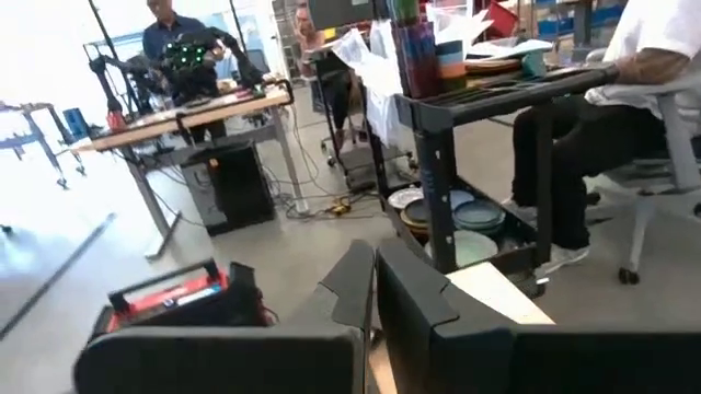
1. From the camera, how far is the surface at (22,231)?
3.20 m
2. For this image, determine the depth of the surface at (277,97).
2.11 m
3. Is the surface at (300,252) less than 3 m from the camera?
Yes
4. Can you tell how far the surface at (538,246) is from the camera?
1.26 m
